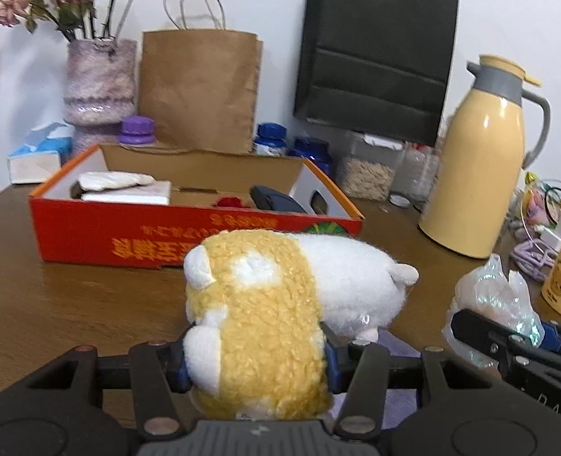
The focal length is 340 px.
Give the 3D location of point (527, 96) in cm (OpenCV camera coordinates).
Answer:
(39.3, -21.1, 39.3)

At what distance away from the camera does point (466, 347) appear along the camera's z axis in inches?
6.65

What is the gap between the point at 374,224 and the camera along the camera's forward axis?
514mm

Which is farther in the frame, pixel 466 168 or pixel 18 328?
pixel 466 168

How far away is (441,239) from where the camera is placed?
48.1 centimetres

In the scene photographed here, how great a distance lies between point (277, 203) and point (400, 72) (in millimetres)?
345

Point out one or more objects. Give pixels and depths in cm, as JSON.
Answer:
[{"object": "yellow-and-white plush toy", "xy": [262, 305], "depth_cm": 12.3}, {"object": "red carton", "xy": [92, 238], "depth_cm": 27.7}]

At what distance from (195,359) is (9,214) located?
0.427 metres

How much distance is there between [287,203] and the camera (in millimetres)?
401

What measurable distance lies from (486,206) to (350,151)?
0.254 m

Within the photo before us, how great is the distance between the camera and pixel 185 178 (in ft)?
1.625

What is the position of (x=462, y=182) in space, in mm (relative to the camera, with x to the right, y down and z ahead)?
(270, -70, 442)

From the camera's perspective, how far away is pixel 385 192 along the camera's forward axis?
617 mm

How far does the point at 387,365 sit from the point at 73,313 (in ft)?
0.813

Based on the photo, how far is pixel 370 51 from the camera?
495mm

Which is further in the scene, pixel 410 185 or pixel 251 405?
pixel 410 185

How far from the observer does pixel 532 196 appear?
2.307 ft

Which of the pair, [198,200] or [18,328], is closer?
[18,328]
